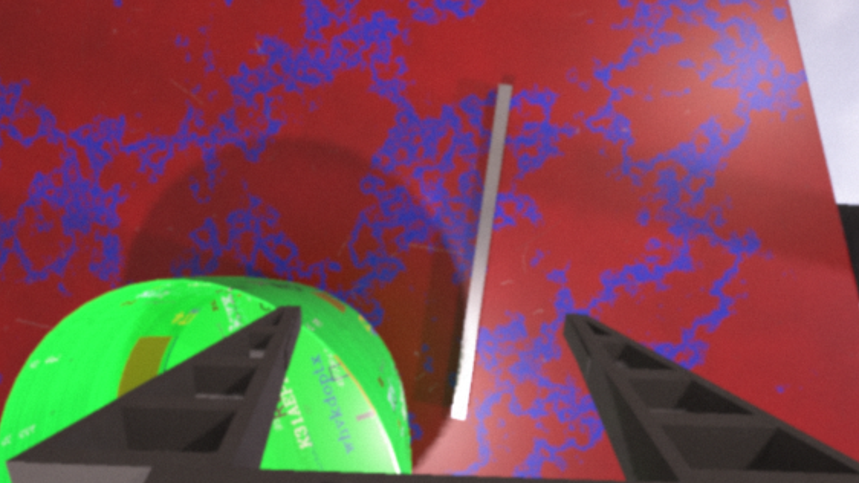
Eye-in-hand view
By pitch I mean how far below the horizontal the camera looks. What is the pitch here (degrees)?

81 deg

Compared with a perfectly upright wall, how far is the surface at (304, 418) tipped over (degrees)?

90 deg

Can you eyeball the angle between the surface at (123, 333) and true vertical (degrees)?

11 deg

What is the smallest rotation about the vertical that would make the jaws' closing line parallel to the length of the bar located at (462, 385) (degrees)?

84 deg

